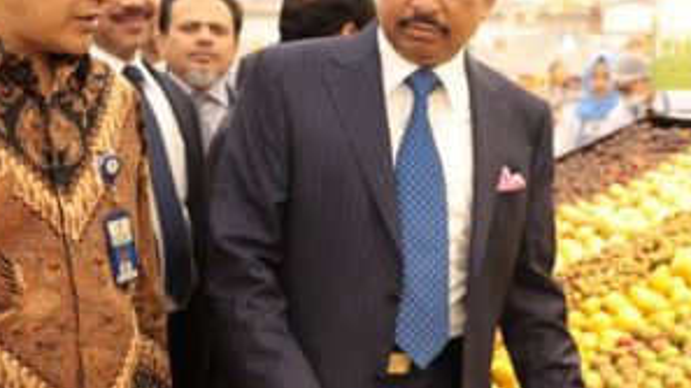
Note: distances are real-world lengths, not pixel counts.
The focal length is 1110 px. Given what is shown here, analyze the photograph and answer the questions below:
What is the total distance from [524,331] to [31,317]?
1.14m

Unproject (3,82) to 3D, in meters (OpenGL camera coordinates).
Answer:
(-0.48, 0.16, -1.57)

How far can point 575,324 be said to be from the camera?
3526 millimetres

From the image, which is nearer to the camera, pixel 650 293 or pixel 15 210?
pixel 15 210

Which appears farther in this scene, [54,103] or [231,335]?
[231,335]

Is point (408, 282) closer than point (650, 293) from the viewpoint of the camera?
Yes

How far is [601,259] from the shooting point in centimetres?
400

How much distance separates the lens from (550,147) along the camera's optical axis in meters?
2.26

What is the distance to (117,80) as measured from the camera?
5.96 ft

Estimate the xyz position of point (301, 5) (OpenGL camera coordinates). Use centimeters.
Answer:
(-12, 53, -313)

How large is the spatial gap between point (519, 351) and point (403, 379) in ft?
1.27

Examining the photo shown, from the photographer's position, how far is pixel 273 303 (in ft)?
6.53

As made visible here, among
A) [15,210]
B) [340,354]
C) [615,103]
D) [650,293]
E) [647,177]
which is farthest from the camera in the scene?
[615,103]

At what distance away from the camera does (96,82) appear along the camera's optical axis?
1.76 m

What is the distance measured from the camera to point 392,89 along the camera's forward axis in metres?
2.08

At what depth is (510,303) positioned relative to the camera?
232 centimetres

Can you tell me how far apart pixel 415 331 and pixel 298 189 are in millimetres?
334

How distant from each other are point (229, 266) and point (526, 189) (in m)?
0.61

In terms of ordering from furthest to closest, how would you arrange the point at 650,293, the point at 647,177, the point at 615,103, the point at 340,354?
1. the point at 615,103
2. the point at 647,177
3. the point at 650,293
4. the point at 340,354

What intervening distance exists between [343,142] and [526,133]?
0.40m

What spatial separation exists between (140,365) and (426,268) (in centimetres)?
56

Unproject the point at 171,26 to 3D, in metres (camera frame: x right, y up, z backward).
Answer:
(-0.58, 0.56, -3.73)

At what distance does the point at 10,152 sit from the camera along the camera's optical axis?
60.5 inches
